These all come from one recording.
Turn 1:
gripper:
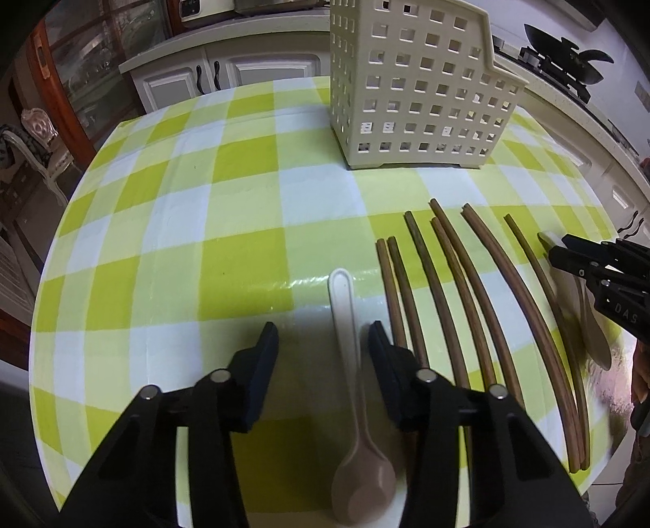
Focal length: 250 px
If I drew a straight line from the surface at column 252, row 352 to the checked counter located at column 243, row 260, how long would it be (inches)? 2.8
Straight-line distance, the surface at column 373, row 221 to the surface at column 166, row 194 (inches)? 6.9
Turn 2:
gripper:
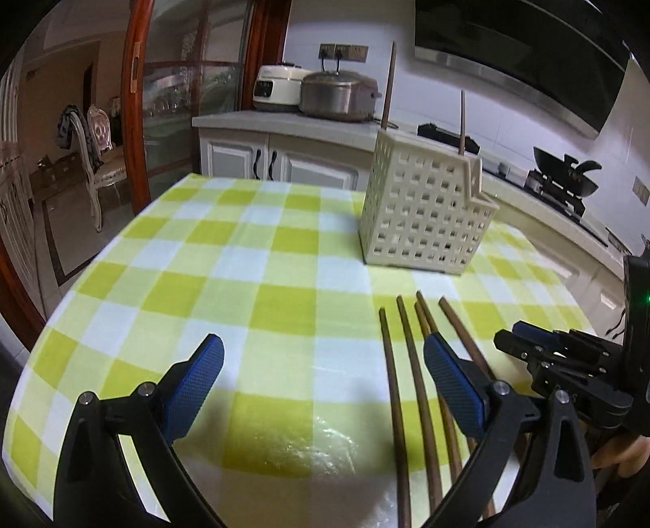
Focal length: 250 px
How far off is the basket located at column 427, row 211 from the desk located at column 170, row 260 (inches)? 11.4
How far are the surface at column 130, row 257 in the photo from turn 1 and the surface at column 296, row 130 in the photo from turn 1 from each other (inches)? 7.4
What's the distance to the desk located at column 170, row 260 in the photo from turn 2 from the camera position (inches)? 9.9
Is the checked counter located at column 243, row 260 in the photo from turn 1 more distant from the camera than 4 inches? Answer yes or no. Yes
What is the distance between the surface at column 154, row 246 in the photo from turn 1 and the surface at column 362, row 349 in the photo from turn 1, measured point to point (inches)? 6.3
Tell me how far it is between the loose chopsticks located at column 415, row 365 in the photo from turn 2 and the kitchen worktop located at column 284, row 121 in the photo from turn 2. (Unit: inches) 28.4
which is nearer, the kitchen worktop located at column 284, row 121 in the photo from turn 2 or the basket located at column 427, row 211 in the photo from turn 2 basket
